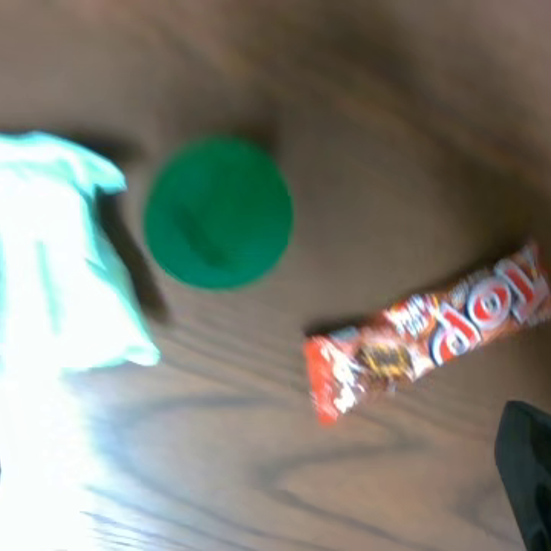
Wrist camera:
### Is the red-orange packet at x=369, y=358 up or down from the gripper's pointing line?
Down

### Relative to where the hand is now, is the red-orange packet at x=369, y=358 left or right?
Right

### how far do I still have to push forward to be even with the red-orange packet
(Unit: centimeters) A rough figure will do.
17 centimetres

